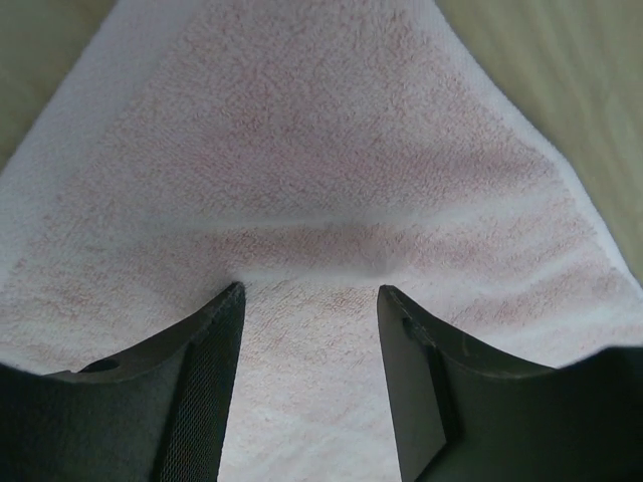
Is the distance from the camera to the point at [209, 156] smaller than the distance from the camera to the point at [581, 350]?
Yep
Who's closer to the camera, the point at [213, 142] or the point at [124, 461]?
point at [124, 461]
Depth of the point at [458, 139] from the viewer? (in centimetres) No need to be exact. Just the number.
13
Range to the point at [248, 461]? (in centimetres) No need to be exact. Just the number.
23
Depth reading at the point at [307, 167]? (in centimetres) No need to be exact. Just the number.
12
